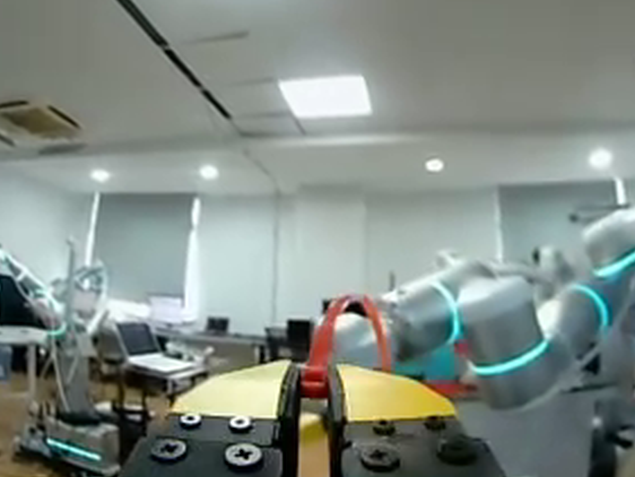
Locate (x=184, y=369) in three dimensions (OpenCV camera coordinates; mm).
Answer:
(-736, 751, 2549)

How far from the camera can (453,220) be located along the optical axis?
16.238 feet

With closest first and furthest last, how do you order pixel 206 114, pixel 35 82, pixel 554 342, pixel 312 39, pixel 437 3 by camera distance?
pixel 554 342 < pixel 437 3 < pixel 312 39 < pixel 35 82 < pixel 206 114

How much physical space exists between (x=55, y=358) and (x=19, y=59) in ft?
6.637

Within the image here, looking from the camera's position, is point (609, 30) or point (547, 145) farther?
point (547, 145)

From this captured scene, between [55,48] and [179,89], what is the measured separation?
99.1 cm

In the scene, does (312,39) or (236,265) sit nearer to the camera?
(312,39)

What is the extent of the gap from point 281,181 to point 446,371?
11.538 ft

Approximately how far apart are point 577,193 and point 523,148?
1306mm

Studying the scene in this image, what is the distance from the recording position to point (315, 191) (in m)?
5.247

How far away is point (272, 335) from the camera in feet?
15.608

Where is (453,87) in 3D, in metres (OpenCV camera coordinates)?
(0.989, -1.077, 3.245)

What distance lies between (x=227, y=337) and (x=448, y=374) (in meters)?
3.512

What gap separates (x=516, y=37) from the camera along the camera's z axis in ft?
8.305

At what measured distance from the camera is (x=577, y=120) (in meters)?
3.763

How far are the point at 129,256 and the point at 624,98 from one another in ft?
17.704

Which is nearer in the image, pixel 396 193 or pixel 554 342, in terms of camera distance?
pixel 554 342

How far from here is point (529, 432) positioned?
1.649 m

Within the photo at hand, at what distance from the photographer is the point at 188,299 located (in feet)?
17.127

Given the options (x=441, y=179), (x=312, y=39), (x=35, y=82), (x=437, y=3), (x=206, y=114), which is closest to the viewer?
(x=437, y=3)

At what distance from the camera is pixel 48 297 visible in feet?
8.425

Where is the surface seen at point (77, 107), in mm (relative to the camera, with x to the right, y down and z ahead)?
(-2007, -1028, 3527)

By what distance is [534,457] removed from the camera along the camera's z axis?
162.7 cm
